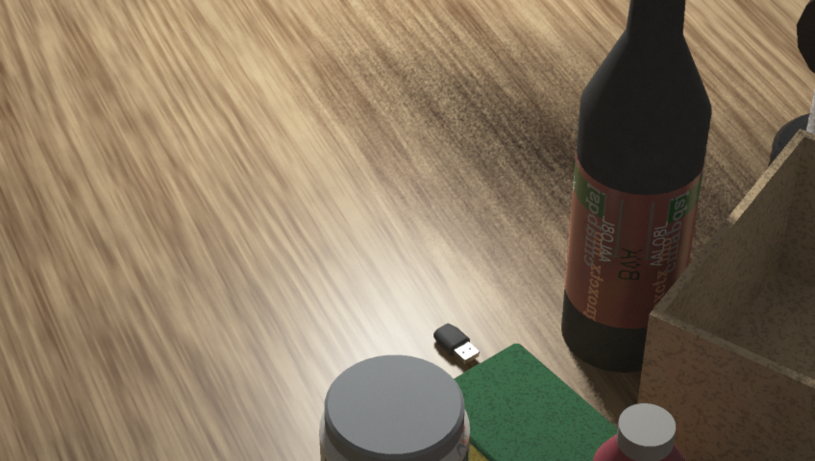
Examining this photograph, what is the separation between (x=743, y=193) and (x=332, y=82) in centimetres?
32.4

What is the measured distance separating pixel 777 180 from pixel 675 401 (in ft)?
0.55

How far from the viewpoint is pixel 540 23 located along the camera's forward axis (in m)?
1.39

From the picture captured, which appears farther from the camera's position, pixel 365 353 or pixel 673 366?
pixel 365 353

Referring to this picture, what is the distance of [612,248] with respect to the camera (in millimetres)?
1036

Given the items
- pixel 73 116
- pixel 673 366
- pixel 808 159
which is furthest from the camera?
pixel 73 116

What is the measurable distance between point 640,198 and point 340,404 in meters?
0.22

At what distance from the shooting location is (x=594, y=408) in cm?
103.5

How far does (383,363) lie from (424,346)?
180 millimetres

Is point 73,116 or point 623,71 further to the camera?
point 73,116

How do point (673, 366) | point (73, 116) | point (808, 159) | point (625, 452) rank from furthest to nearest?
1. point (73, 116)
2. point (808, 159)
3. point (673, 366)
4. point (625, 452)

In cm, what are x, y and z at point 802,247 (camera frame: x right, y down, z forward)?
(26.0, 1.1, 114.4)

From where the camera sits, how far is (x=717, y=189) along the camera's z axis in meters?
1.24

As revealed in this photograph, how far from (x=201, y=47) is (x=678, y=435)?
1.767 ft

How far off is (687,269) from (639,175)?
62 mm

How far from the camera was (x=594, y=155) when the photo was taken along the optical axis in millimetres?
1003

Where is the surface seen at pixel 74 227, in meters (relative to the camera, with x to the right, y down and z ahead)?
(-0.231, -0.002, 1.206)

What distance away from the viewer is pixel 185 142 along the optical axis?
1.27 metres

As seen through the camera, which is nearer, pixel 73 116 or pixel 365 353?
pixel 365 353

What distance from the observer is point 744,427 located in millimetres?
982

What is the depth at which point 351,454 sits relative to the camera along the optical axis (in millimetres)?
904

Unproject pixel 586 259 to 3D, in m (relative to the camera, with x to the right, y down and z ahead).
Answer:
(0.109, 0.018, 1.056)

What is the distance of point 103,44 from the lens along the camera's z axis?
4.476 feet
